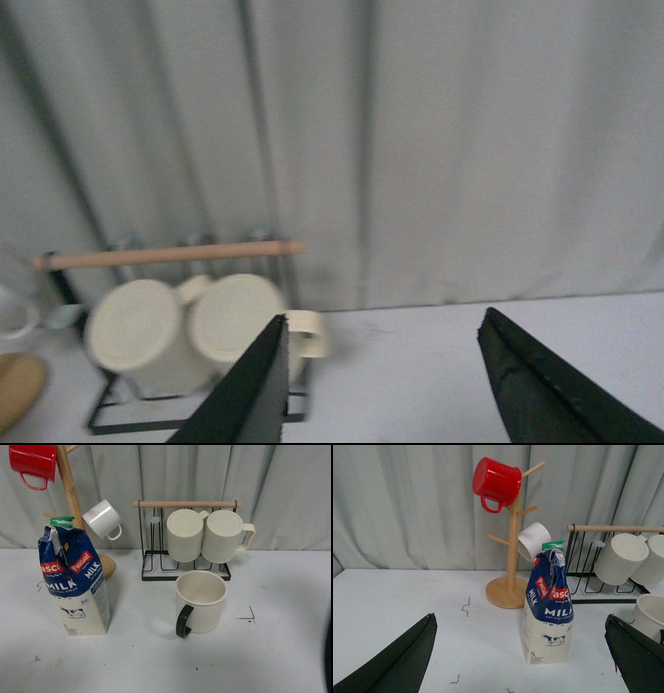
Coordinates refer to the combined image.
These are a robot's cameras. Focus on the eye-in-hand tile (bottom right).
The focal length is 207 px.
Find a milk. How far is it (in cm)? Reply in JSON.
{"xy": [548, 609], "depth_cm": 28.9}
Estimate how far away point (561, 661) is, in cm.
36.7
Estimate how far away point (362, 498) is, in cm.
49.8
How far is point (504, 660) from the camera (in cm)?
37.4
